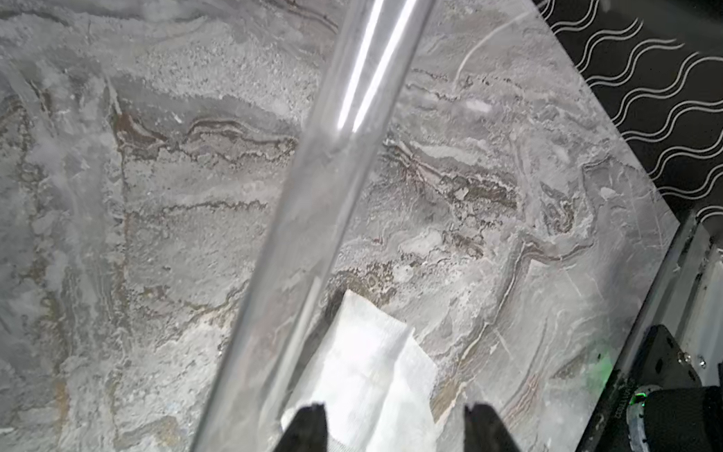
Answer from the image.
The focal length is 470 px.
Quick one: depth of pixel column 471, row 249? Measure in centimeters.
Close to 36.3cm.
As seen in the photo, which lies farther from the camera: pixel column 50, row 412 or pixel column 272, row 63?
Farther: pixel column 272, row 63
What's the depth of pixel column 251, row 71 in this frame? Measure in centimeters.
I'd estimate 31.4cm.
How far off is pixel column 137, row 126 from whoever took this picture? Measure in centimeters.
Pixel column 137, row 126 sits about 26.8cm away.
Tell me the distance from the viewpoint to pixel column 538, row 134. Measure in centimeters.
45.5cm, roughly.
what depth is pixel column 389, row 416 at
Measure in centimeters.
Depth: 29.0cm.
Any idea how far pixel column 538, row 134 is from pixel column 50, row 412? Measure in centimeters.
approx 42.4cm
